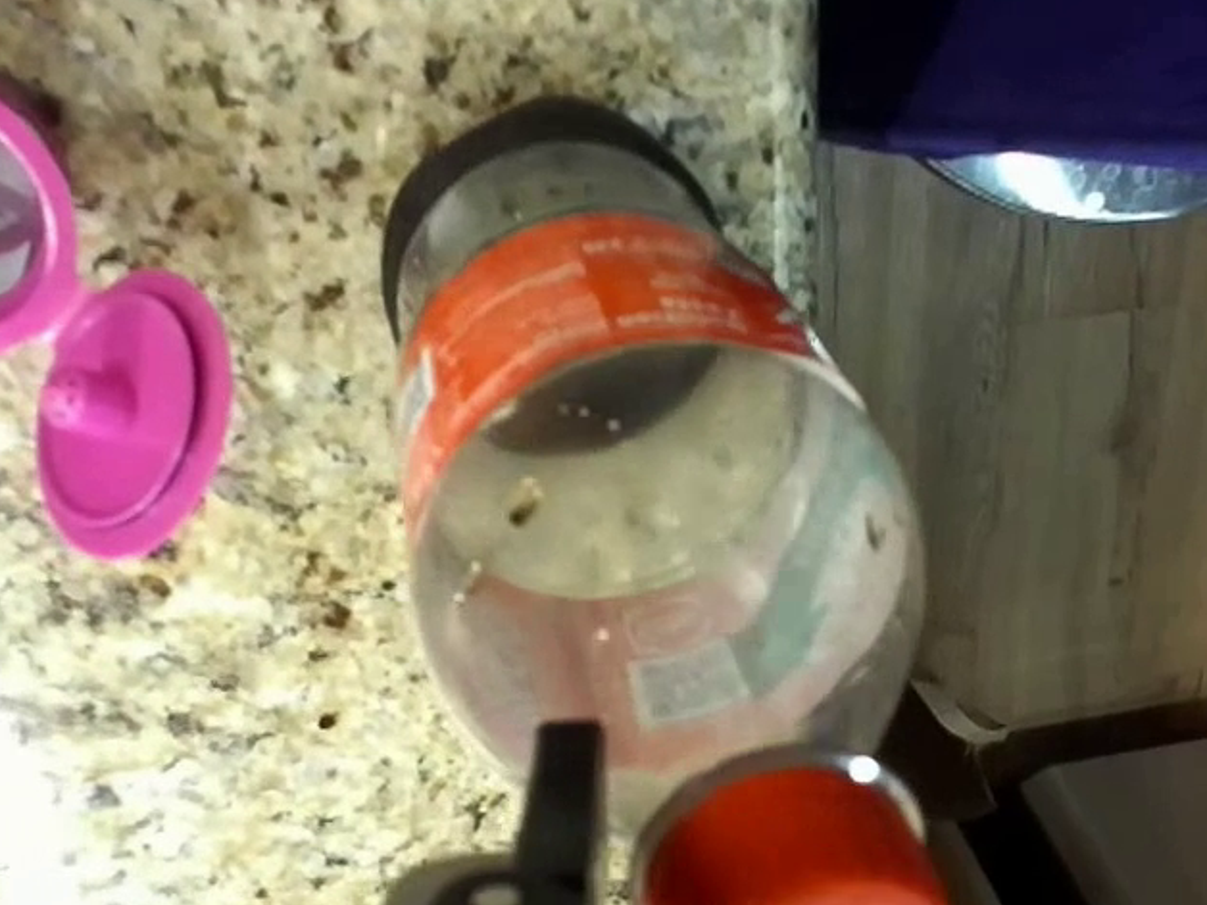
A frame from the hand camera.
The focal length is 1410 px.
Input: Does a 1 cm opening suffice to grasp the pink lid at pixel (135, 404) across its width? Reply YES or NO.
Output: NO
